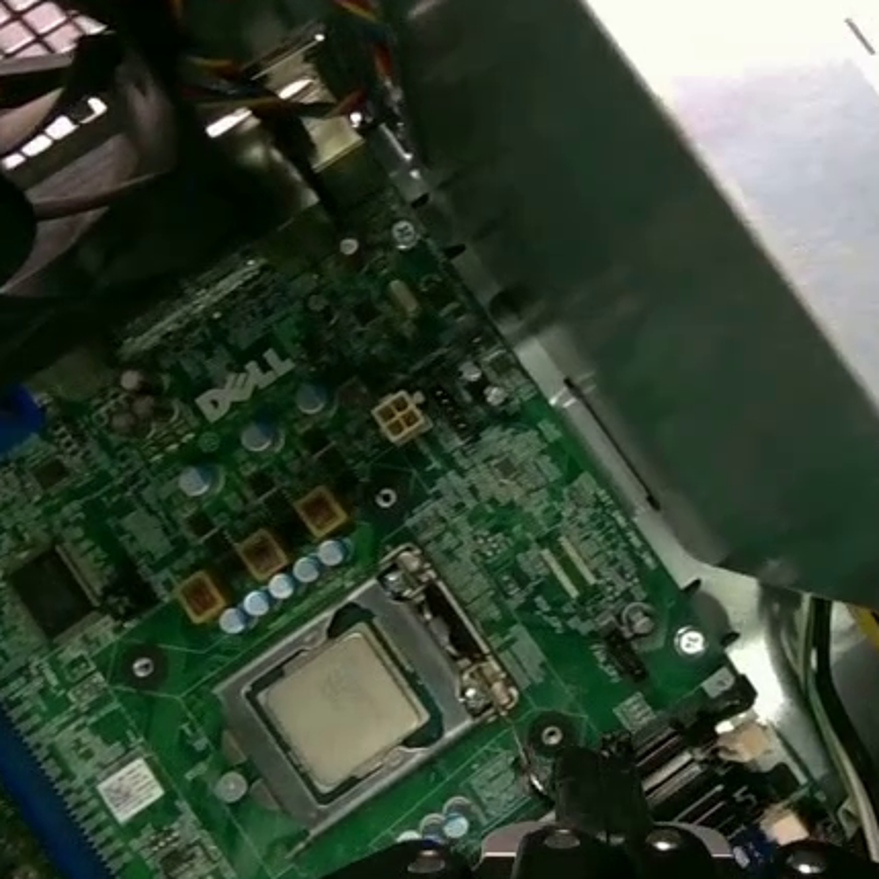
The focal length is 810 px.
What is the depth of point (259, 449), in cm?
20.8
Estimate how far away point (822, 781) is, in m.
0.216
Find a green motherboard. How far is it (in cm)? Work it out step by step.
Location: (294, 595)
Edge pixels: (39, 760), (559, 417)
Span in the image = √((559 − 39)² + (760 − 417)²) = 623 px
Physical span ≈ 15.9 cm
Depth = focal length × physical span ÷ span in the image = 810 × 15.9 ÷ 623 = 20.7 cm
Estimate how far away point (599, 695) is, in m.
0.211
